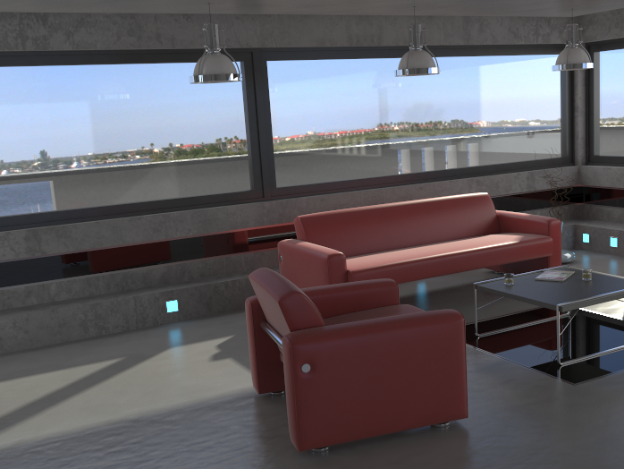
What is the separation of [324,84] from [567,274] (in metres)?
3.39

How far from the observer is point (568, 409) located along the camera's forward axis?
460 cm

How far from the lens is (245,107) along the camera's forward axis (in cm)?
795

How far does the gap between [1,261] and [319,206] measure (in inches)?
121

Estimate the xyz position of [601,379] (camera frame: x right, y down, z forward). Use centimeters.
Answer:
(189, 95, 505)

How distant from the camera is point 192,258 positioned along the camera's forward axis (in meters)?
7.71

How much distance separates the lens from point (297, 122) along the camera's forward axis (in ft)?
26.9

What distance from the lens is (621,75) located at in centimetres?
927

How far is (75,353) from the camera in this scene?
259 inches

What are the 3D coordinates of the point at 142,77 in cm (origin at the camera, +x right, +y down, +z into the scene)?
(-155, -144, 748)

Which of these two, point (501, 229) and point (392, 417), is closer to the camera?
point (392, 417)

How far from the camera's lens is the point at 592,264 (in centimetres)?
854

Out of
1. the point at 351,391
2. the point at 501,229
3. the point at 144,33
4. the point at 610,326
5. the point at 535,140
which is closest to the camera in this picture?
the point at 351,391

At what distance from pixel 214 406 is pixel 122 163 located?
314 centimetres

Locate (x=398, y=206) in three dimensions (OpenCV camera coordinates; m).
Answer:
(0.85, -0.28, 7.80)

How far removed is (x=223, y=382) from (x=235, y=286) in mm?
2093

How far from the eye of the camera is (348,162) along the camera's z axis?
852 cm

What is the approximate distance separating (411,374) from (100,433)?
6.34 feet

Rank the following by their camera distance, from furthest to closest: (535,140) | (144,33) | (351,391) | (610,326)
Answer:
(535,140)
(144,33)
(610,326)
(351,391)

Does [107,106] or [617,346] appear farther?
[107,106]

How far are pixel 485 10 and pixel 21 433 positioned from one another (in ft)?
17.1

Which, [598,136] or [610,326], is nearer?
[610,326]

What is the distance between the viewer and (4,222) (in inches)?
277
